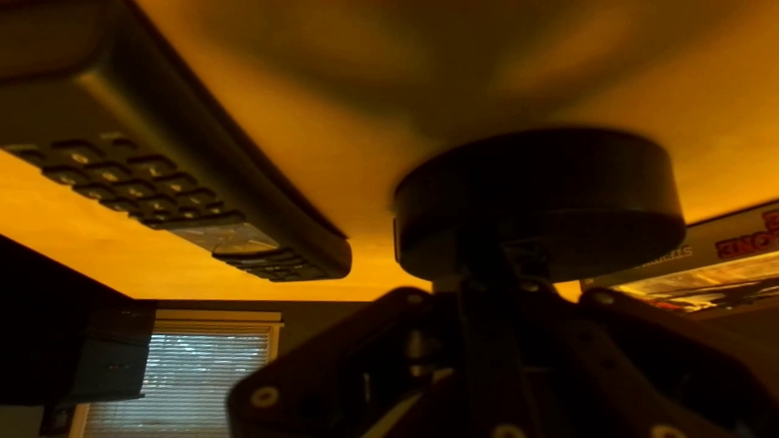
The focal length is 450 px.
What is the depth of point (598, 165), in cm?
14.9
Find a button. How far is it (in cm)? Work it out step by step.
Location: (66, 175)
Edge pixels: (46, 176), (86, 176)
Span in pixels = 86 - 46 = 40 px
Physical span ≈ 1.1 cm
Distance from the camera = focal length * physical span / span in pixels = 450 * 1.1 / 40 = 12.4 cm
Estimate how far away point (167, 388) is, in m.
2.050
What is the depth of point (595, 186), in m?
0.147
